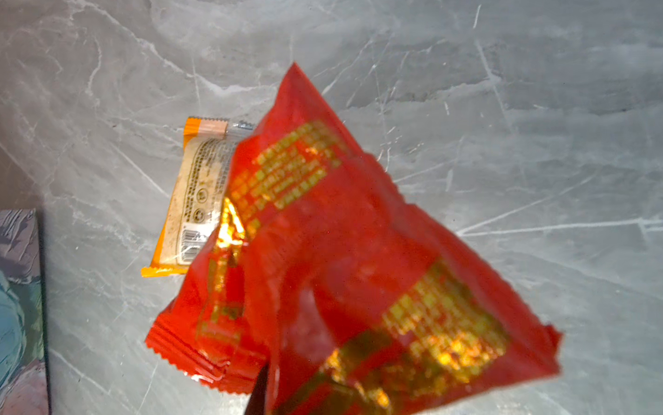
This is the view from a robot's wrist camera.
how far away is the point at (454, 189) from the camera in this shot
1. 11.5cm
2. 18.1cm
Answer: 2. 18.1cm
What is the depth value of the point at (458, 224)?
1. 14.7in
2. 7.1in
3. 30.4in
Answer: 2. 7.1in
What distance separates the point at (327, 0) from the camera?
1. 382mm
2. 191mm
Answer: 2. 191mm
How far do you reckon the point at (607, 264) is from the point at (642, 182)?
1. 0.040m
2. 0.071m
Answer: 1. 0.040m
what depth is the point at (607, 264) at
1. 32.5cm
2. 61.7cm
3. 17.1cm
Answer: 3. 17.1cm
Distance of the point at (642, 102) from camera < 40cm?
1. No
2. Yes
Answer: 2. Yes
